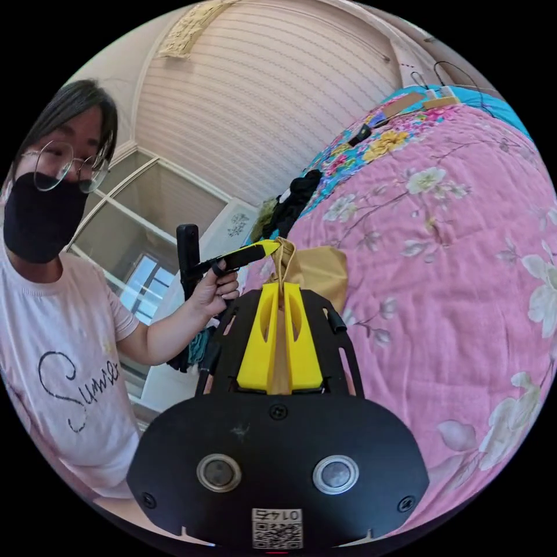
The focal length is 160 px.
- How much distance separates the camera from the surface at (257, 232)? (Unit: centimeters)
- About 140.2 cm from the camera.
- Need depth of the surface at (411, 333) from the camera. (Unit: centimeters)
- 15.7 cm or so.
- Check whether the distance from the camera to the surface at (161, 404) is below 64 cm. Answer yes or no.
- No.
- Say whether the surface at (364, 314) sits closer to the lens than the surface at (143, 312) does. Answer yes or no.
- Yes.
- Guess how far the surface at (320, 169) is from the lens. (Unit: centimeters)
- Its depth is about 92.5 cm.
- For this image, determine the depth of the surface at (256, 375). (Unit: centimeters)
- It's about 6.1 cm away.
